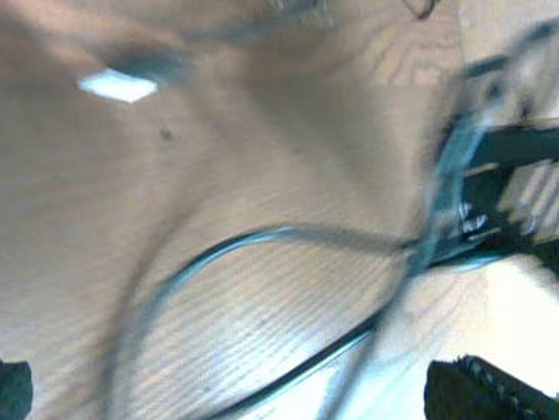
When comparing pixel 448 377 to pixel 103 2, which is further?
pixel 103 2

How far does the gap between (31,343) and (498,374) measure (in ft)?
0.411

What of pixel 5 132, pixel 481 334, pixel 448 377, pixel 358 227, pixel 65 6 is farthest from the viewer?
pixel 481 334

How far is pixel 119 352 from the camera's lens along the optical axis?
168 millimetres

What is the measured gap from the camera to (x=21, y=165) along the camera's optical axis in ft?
0.460

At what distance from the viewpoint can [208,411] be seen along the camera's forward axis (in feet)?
0.677

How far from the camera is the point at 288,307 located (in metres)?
0.269

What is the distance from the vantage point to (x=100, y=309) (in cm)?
16.1

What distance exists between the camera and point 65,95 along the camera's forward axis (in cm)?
15.5

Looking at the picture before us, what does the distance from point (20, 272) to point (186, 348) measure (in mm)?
81

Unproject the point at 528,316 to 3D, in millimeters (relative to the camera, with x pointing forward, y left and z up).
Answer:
(757, -371, -161)

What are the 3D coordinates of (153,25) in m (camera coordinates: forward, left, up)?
(0.193, 0.052, 0.075)

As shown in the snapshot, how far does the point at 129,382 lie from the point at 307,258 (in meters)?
0.144

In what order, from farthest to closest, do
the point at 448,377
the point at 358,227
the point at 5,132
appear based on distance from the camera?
the point at 358,227, the point at 5,132, the point at 448,377

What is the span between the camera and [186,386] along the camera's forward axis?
0.195 meters

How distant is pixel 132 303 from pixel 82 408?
0.039 m

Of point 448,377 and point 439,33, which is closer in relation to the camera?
point 448,377

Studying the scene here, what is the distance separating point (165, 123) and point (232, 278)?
0.258 ft

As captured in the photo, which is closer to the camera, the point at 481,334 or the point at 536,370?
the point at 481,334

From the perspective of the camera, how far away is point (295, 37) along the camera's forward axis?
29.7 centimetres

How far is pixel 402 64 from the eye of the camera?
1.575ft

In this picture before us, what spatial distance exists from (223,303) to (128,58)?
4.45 inches

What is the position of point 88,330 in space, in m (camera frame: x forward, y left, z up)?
(0.157, 0.065, -0.041)
